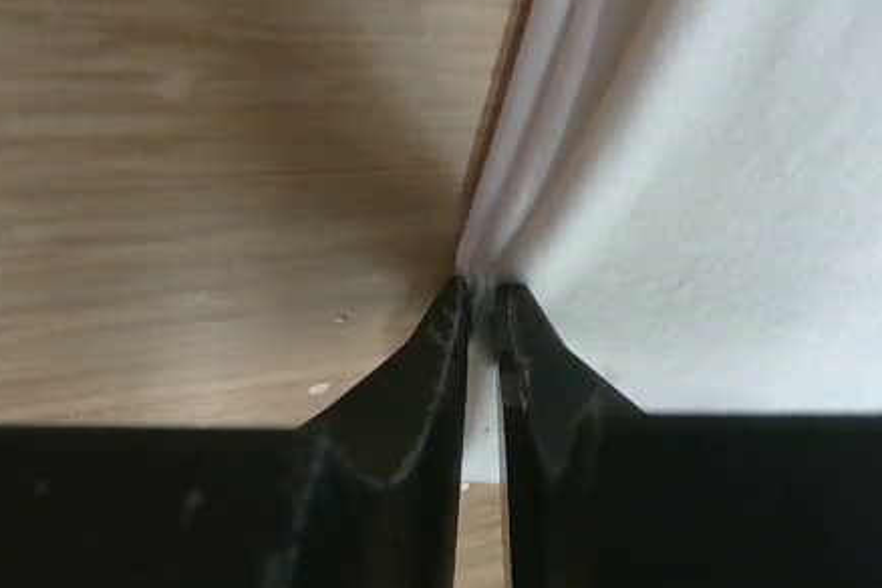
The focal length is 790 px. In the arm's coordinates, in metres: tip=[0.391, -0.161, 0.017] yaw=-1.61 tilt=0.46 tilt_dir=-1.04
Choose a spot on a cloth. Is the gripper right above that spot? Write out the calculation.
Cloth: at (816, 164)
Going straight down, the gripper lands at: (485, 294)
Offset right in the image ~ 0.068 m
Offset up in the image ~ 0.016 m
Image right, in the arm's axes = (cos(yaw), sin(yaw)) = (cos(-1.61), sin(-1.61)) = (-0.039, -0.999)
Image up, in the arm's axes = (-sin(yaw), cos(yaw)) = (0.999, -0.039)
Move = offset right * image right + offset up * image up = 0.068 * (-0.039, -0.999) + 0.016 * (0.999, -0.039) = (0.013, -0.069) m
Goal = tip + move = (0.391, -0.161) + (0.013, -0.069) = (0.404, -0.230) m
Length of the move = sqrt(0.013**2 + (-0.069)**2) = 0.070 m
Lined up (within 0.02 m)? 0.070 >= 0.02, so no
